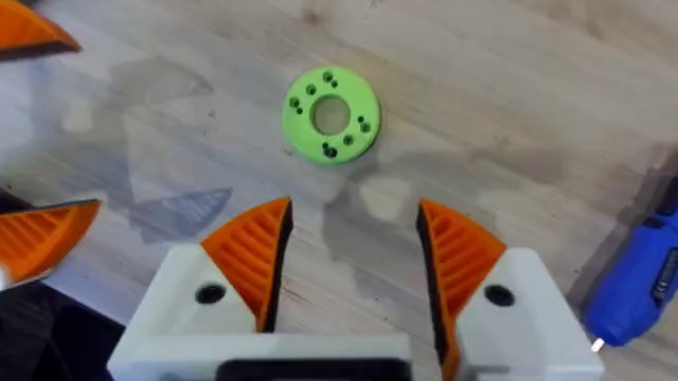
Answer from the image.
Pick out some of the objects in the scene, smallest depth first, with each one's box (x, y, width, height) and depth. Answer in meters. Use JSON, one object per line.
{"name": "blue screwdriver", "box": [584, 178, 94, 173], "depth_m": 0.325}
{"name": "green round disc", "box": [283, 67, 97, 96], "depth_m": 0.355}

